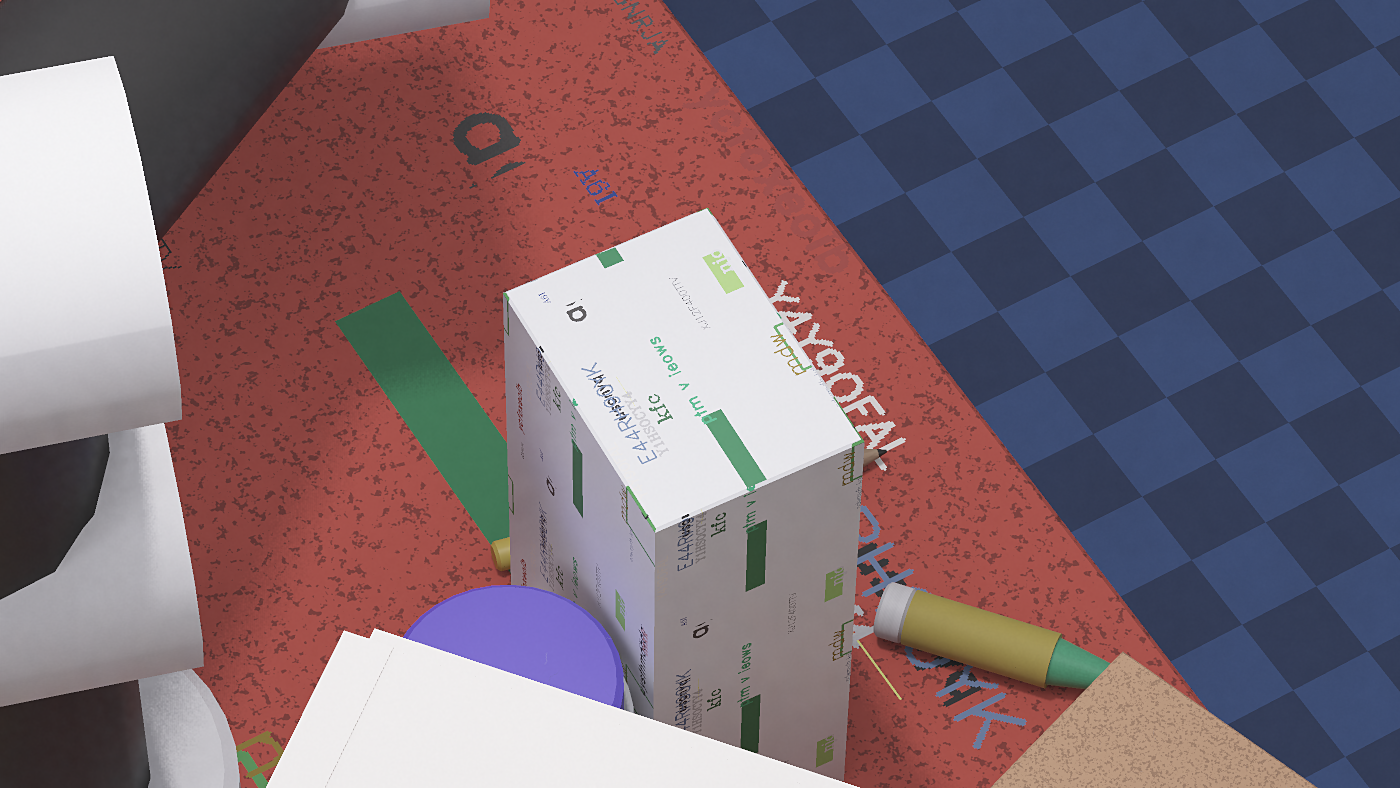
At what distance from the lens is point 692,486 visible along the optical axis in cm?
147.6

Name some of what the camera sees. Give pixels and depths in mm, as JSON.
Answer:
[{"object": "marker", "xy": [983, 639], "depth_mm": 1635}]

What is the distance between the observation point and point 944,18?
2663 millimetres

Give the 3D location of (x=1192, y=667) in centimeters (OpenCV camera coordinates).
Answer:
(21.3, 11.8, 245.5)

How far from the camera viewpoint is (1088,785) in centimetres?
157.9

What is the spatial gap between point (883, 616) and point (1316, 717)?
83.1 centimetres

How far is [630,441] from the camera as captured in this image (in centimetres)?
148.4

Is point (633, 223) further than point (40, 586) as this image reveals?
Yes

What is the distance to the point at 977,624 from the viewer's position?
1637mm

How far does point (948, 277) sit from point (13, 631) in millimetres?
1171

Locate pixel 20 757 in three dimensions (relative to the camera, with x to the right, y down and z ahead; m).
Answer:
(-0.180, 0.096, 1.507)

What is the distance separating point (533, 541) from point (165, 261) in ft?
0.664

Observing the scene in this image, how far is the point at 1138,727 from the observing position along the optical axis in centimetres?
159.0

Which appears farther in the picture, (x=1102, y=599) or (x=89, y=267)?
(x=1102, y=599)

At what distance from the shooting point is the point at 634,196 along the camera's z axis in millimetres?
1746

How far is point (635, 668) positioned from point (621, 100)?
0.927 ft

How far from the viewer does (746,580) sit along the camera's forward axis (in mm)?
1510

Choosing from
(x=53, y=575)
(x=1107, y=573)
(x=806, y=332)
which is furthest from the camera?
(x=1107, y=573)
